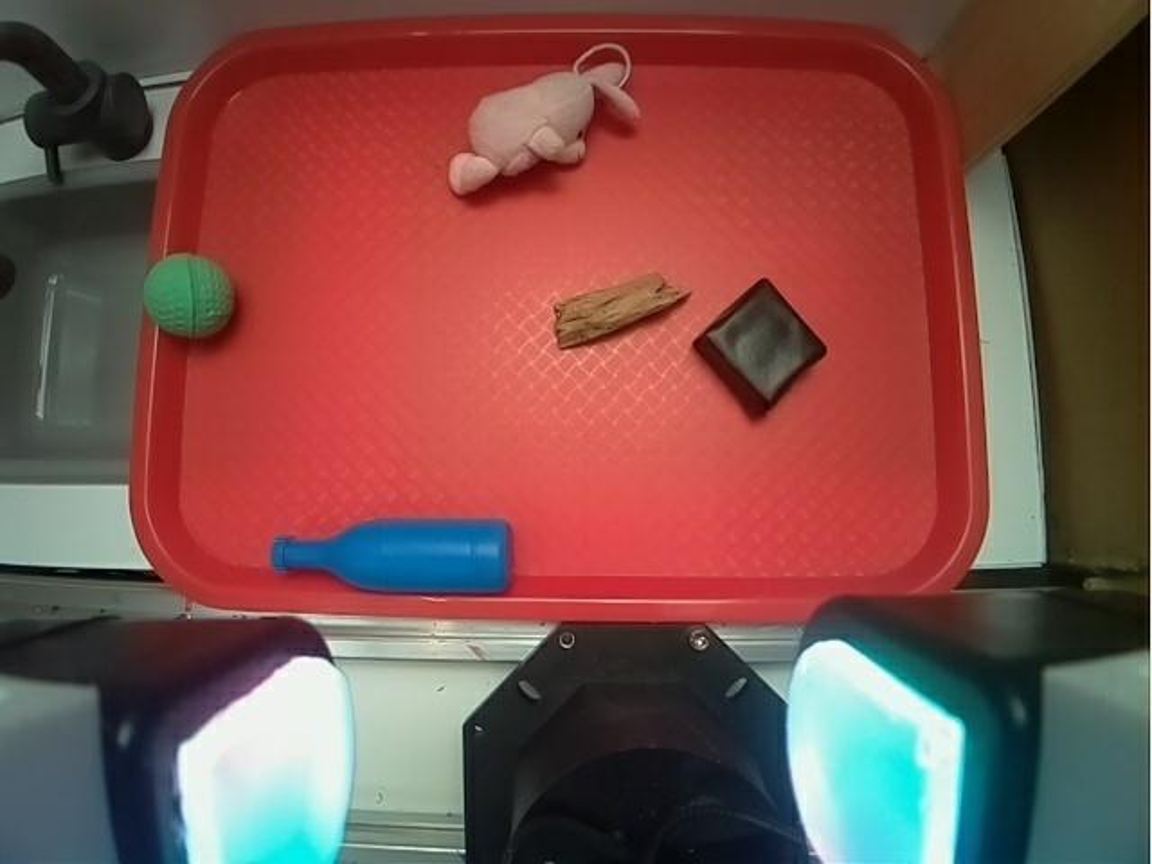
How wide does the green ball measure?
Roughly 4.2 cm.
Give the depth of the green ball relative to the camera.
It's 27.6 cm away.
